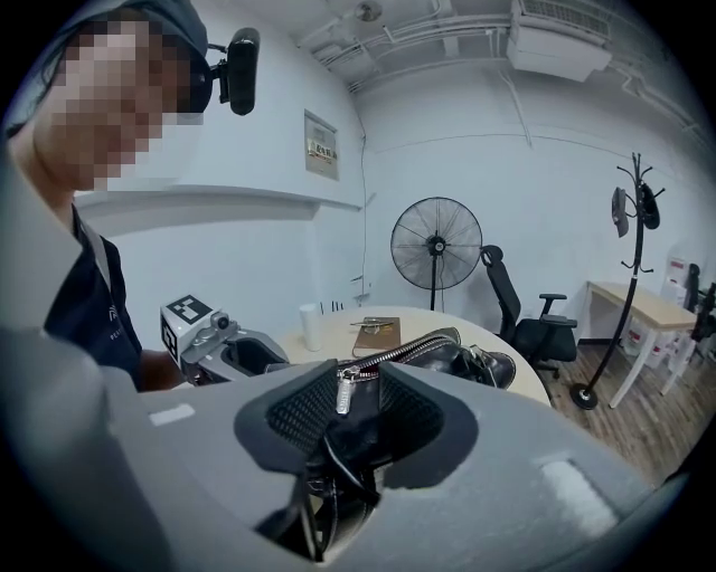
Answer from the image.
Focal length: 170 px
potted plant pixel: Not in frame
viewer distance to the standing fan: 125.3 cm
